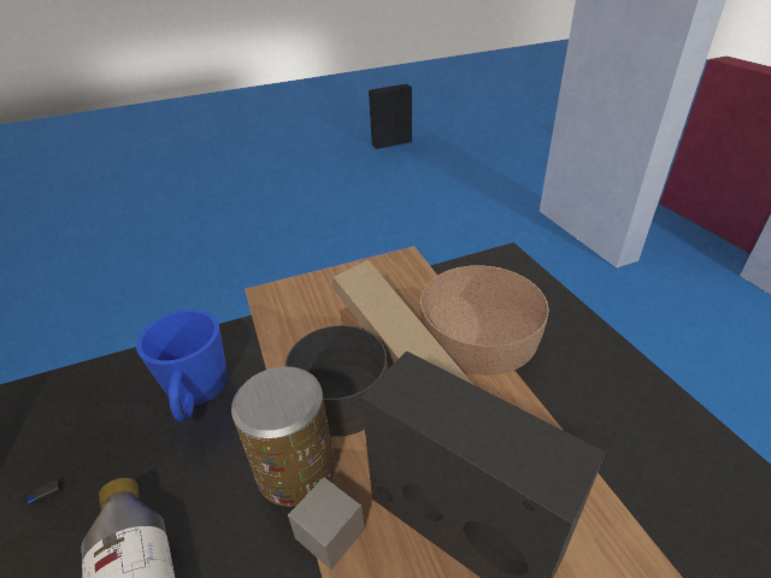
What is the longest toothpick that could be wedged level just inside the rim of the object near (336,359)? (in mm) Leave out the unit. 99
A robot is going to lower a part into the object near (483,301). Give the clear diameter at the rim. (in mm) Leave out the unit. 145
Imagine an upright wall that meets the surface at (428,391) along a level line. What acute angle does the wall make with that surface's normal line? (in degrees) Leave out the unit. 0
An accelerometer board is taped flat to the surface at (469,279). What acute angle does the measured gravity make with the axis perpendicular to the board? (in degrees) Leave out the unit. 86
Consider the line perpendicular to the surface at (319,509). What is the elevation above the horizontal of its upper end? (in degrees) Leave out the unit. 90
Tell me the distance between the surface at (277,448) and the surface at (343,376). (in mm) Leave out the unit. 177
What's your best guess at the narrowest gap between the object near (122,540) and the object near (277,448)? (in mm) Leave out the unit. 78
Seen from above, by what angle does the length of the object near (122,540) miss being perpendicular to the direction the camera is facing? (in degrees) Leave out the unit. 61
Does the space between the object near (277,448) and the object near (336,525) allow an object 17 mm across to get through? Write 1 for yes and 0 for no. 0
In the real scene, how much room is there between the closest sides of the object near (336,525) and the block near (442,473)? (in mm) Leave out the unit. 25
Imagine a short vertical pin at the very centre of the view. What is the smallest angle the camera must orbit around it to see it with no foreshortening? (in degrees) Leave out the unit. 38
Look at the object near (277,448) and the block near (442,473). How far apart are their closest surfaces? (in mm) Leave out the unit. 41
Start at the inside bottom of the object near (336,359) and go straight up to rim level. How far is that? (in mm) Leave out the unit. 58
